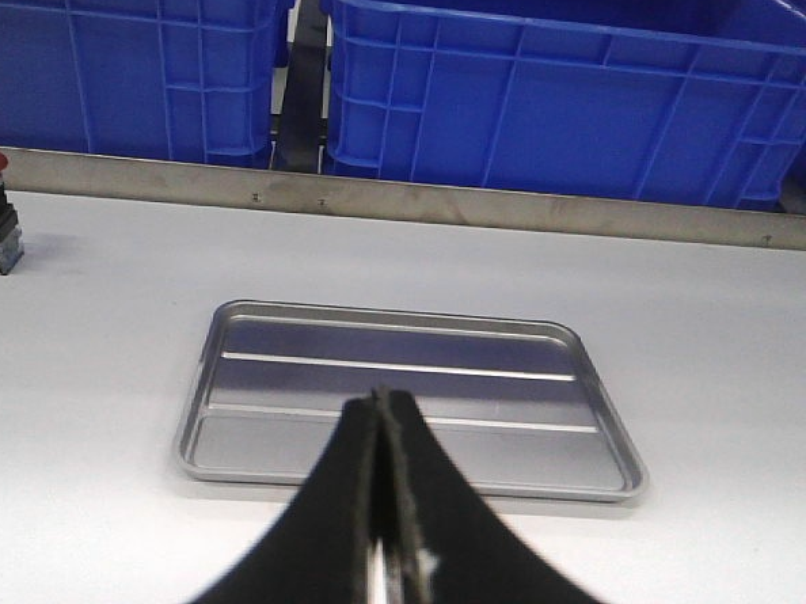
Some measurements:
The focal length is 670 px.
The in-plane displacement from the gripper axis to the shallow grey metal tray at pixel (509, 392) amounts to 8 cm right and 14 cm down.
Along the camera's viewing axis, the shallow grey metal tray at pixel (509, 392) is 40 cm out.
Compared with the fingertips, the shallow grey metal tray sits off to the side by 8 cm right.
